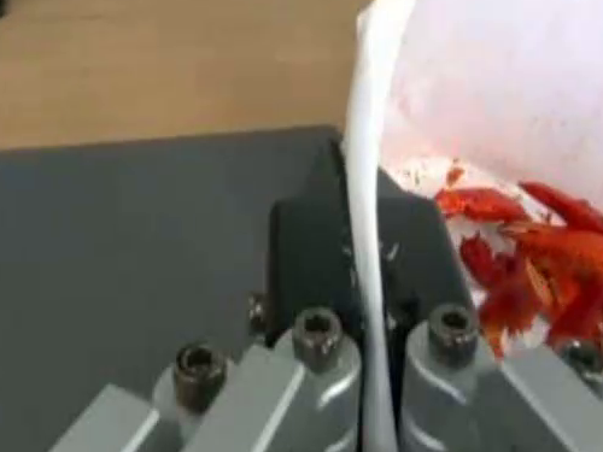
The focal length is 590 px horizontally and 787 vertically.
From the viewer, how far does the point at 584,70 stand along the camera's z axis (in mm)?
213

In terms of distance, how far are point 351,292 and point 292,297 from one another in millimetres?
11

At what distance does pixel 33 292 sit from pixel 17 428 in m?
0.080

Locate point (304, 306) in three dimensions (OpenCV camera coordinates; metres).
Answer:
(0.001, 0.011, 0.105)

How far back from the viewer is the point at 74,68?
55.4 cm

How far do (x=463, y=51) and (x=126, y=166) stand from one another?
37.6 cm

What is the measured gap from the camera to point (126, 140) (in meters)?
0.531

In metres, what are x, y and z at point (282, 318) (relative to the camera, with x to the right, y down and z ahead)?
(-0.003, 0.012, 0.104)

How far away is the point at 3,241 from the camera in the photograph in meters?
0.426

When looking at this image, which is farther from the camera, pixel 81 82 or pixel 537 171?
pixel 81 82

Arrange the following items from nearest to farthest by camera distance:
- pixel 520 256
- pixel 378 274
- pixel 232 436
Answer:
pixel 232 436, pixel 378 274, pixel 520 256

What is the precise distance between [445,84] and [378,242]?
0.344 ft

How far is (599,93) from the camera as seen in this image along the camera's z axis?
0.709 ft

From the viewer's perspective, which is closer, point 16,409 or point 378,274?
point 378,274

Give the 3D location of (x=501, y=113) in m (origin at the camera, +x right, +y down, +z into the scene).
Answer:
(0.075, -0.032, 0.219)

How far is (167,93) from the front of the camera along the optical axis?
58.9 cm

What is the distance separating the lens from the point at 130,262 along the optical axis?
0.459m

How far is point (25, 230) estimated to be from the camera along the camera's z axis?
437 mm

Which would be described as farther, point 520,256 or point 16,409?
point 16,409

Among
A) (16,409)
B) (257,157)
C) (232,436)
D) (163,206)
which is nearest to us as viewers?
(232,436)

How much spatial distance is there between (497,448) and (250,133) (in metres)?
0.534

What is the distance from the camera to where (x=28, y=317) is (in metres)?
0.401

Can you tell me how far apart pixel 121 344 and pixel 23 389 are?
2.68 inches
